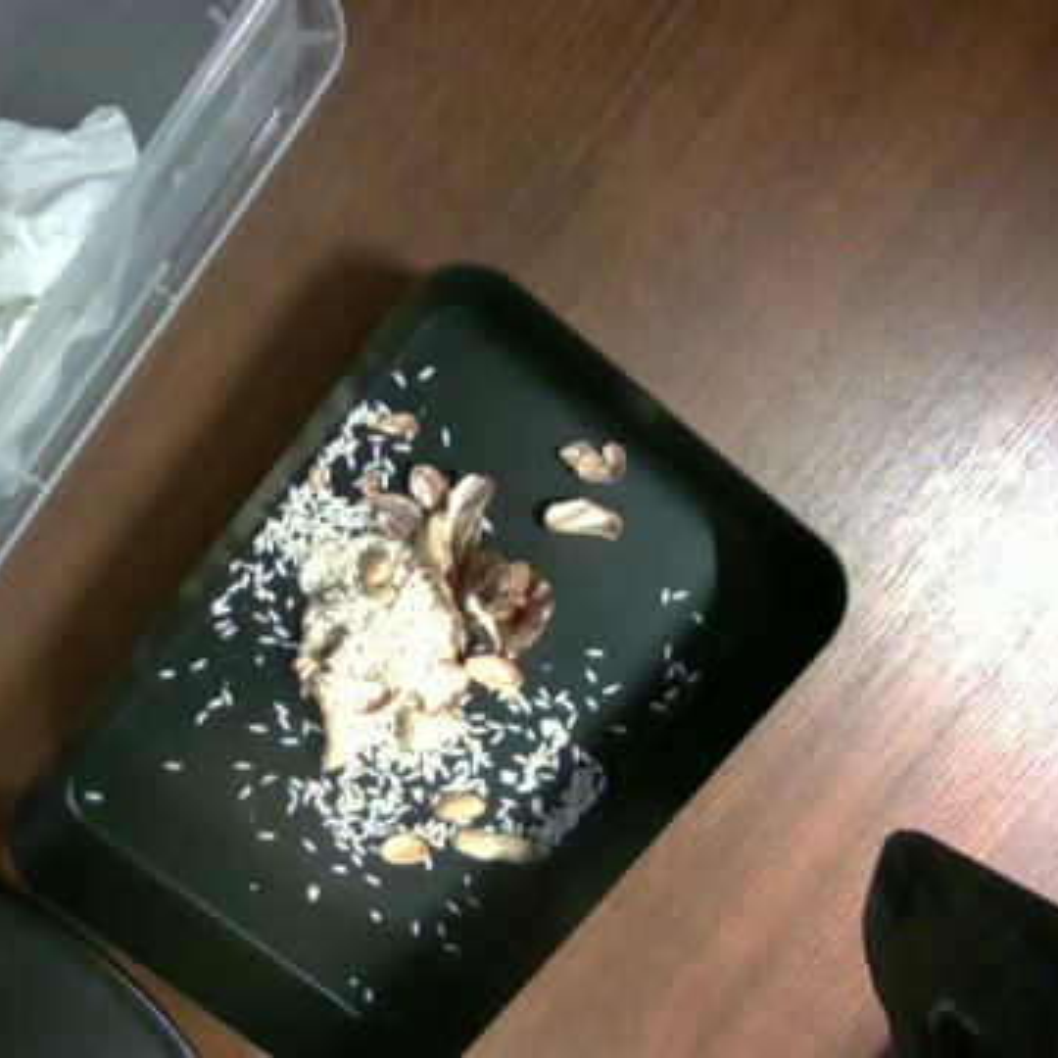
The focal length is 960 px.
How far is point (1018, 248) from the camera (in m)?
0.349
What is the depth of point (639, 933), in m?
0.388
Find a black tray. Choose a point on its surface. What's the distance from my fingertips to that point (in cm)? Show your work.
Where the fingertips would meet: at (404, 877), depth ≈ 9.5 cm
Black tray: at (142, 856), depth ≈ 37.9 cm
Forward = object depth - fingertip depth = 37.9 - 9.5 = 28.4 cm
Right of the fingertips ≈ -10.5 cm
Down from the fingertips ≈ 9.6 cm
Distance = sqrt(forward^2 + right^2 + down^2) = sqrt(28.4^2 + (-10.5)^2 + 9.6^2) = 31.8 cm
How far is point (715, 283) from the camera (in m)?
0.351
